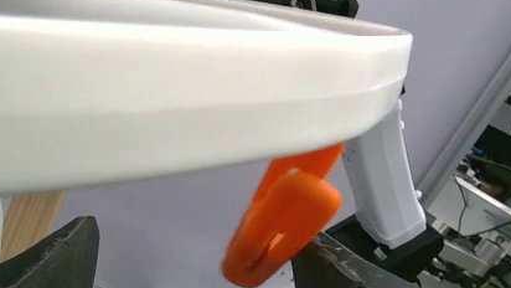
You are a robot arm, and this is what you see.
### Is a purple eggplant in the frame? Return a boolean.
false

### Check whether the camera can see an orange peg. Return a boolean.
true

